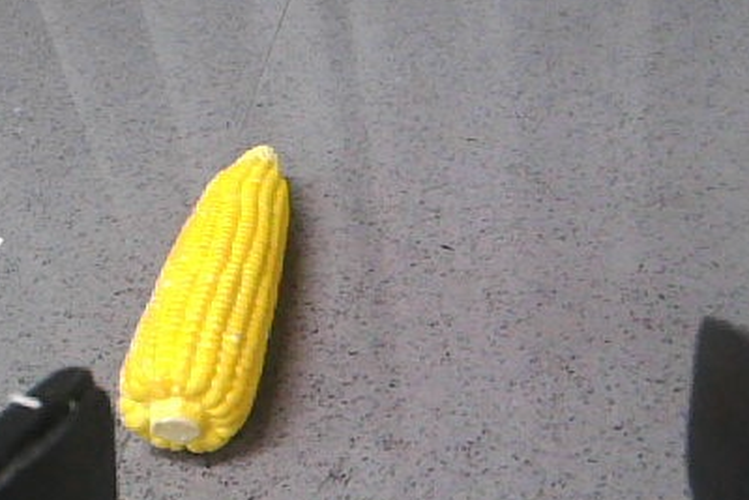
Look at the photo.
1. How far should I advance the hand so its fingertips are level with the corn @ (x=193, y=364), in m? Use a full sentence.
To be level with the corn @ (x=193, y=364), the gripper must still advance 0.186 metres.
2. To grab the corn @ (x=193, y=364), do I steer left or right? Use a full sentence.
For alignment with the corn @ (x=193, y=364), the direction of travel is left.
